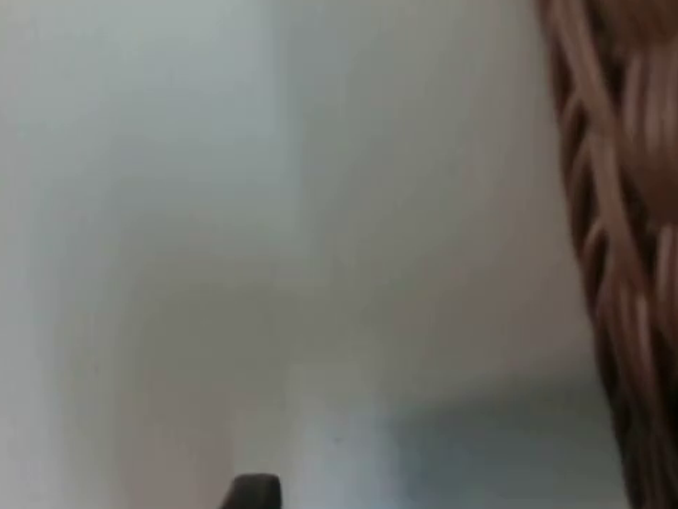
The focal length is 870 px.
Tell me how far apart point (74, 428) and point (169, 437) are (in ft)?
0.043

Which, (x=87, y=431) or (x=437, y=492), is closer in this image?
(x=87, y=431)

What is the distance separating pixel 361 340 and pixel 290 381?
0.013 meters

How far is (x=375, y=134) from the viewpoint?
0.131 m

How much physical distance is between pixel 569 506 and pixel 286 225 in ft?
0.231

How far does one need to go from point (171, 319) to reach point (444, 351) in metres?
0.044

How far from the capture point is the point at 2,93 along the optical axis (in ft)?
0.365

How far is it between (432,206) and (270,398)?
3.8 centimetres

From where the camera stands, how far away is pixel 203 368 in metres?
0.124

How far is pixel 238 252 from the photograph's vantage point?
0.124m

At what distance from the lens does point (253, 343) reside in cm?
12.6

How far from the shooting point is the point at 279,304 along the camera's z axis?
127 mm

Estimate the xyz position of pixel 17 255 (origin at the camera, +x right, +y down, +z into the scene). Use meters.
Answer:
(-0.042, 0.000, 0.113)

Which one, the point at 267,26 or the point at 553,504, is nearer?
the point at 267,26

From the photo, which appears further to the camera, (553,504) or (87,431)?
(553,504)

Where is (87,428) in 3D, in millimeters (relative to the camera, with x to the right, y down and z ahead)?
(-35, 24, 118)

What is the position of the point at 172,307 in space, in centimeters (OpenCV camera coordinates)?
(-2.3, 0.7, 12.1)

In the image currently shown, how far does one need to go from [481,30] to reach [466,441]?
6.4cm

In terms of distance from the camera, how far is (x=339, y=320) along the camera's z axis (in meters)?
0.131

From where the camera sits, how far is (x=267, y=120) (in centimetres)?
12.4

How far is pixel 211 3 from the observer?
120 millimetres
